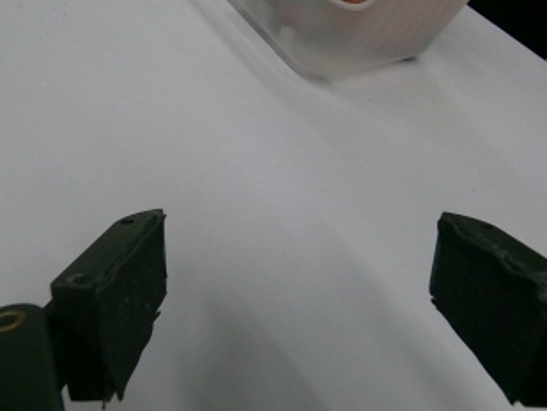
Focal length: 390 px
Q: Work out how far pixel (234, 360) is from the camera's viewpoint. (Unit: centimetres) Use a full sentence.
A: The z-distance from the camera to pixel (234, 360) is 12.8 centimetres.
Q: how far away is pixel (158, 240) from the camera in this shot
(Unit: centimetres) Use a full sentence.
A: From the viewpoint of this photo, pixel (158, 240) is 8.9 centimetres away.
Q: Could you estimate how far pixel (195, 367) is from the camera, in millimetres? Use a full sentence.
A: The distance from the camera to pixel (195, 367) is 123 millimetres.
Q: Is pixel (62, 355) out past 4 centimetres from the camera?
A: Yes.
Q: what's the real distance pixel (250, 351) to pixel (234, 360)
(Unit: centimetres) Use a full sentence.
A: A straight line from pixel (250, 351) to pixel (234, 360) would be 0.6 centimetres long.
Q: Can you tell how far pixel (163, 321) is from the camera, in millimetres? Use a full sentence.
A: The depth of pixel (163, 321) is 128 millimetres.
